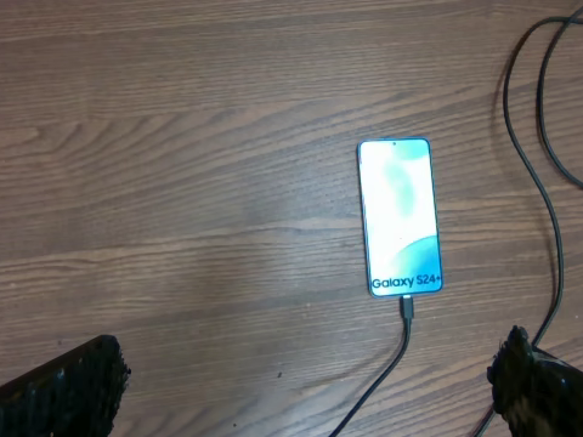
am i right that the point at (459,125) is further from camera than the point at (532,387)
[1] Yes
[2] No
1
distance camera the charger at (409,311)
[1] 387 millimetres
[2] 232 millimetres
1
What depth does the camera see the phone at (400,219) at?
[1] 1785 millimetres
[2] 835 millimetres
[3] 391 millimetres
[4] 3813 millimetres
3
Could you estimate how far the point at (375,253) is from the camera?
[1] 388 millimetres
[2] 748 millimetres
1
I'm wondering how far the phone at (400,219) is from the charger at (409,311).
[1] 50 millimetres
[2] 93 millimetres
2
